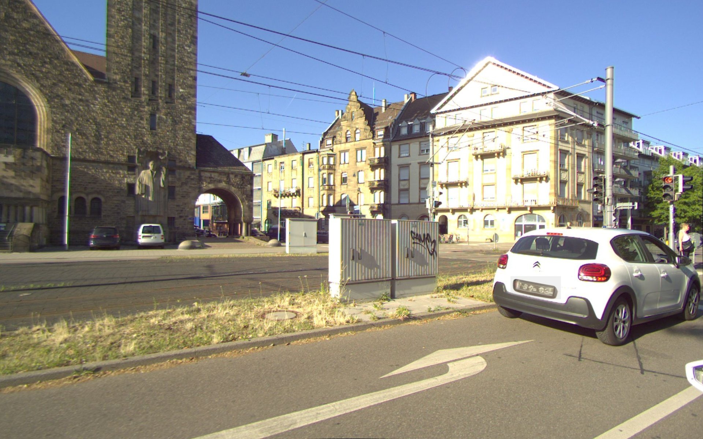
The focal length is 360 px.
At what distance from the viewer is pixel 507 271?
17.6ft

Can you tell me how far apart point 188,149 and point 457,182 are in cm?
3486

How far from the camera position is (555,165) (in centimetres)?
4541

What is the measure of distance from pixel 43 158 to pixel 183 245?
1162 centimetres

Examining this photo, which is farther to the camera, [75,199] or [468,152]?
[468,152]

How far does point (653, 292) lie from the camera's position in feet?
17.0

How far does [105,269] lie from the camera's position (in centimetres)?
1100

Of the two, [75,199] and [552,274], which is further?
[75,199]

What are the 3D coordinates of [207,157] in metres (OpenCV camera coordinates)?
(-14.24, -5.99, 34.96)

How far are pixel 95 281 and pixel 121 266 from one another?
3.42 meters

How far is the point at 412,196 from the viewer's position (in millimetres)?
55359

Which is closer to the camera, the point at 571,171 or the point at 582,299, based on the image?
the point at 582,299

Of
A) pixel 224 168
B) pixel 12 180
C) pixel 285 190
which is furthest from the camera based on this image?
pixel 285 190

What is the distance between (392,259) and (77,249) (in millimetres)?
24799

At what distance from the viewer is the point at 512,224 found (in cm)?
4742

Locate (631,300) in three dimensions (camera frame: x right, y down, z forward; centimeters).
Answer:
(373, 102, 485)

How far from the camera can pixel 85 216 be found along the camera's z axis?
29254 millimetres

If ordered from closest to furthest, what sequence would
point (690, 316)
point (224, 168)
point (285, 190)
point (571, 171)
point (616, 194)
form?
point (690, 316)
point (224, 168)
point (571, 171)
point (616, 194)
point (285, 190)

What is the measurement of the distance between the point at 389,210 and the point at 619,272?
53000 mm

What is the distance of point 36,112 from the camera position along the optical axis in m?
28.0

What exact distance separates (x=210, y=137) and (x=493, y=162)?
117ft

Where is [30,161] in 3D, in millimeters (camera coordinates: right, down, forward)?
(-22304, -4008, 24806)

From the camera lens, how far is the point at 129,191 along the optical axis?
3107cm
